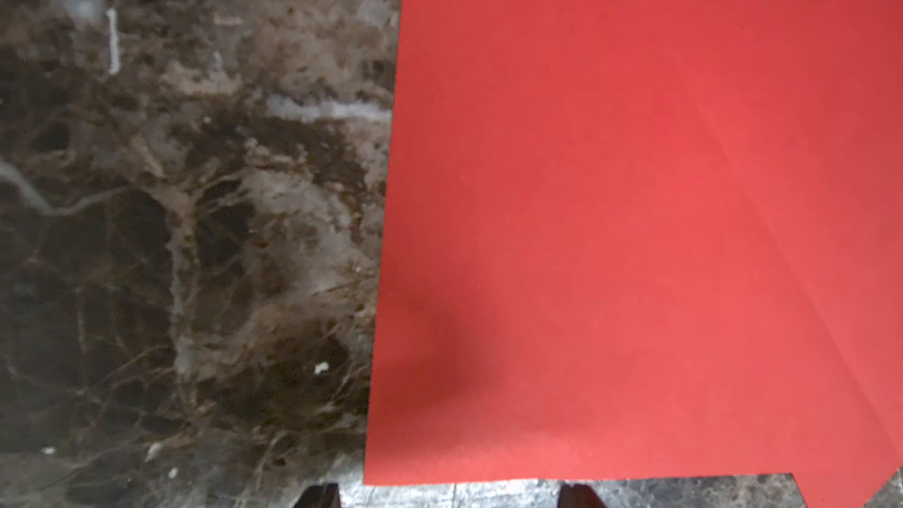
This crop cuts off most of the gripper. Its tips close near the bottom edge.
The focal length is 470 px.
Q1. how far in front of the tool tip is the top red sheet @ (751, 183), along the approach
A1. 68 millimeters

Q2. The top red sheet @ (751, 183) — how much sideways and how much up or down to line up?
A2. 90 millimeters to the right and 41 millimeters up

